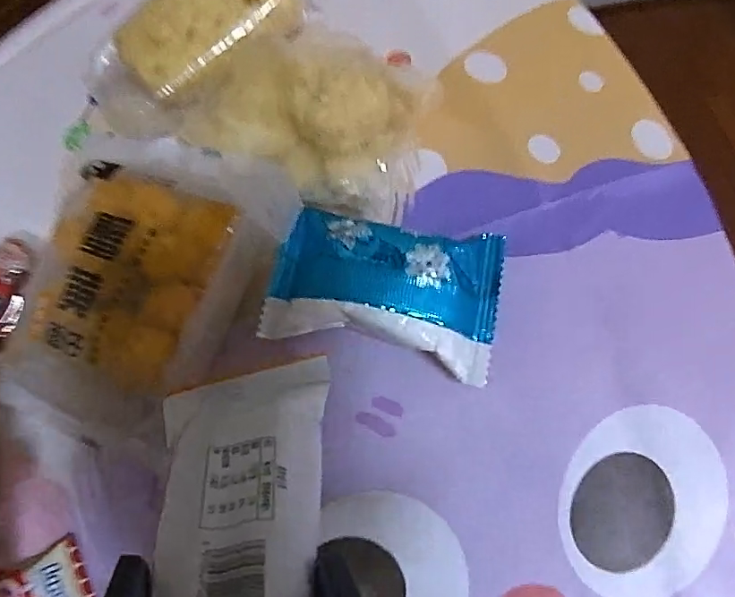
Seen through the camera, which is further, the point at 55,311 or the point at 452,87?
the point at 452,87

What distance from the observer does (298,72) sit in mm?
197

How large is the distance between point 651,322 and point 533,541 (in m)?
0.09

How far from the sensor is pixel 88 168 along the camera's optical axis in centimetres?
18.9

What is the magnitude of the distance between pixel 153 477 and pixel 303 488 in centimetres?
10.5

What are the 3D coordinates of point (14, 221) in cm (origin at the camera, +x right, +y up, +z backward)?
(-17.9, 5.0, -24.4)

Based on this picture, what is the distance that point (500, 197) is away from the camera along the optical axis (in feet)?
0.65

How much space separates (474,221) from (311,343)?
0.07 meters

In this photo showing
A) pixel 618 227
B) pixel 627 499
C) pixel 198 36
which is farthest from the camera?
pixel 198 36

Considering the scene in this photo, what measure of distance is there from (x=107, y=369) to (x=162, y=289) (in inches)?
1.30

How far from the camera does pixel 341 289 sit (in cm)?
17.5

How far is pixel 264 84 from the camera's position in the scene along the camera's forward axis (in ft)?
0.66

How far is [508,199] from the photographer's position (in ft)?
0.64

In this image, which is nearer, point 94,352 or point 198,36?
point 94,352

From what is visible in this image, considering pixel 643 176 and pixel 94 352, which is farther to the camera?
pixel 643 176

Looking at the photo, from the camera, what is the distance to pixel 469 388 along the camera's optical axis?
182mm

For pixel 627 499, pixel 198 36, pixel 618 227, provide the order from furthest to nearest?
1. pixel 198 36
2. pixel 618 227
3. pixel 627 499

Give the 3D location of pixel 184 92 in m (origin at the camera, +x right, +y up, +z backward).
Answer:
(-0.071, 0.091, -0.213)

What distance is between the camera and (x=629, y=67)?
202 mm

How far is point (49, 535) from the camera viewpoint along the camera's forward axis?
7.72 inches

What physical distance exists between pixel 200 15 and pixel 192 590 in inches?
8.71

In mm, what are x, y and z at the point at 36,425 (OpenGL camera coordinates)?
(-149, -54, -211)

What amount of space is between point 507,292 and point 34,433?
0.688 ft
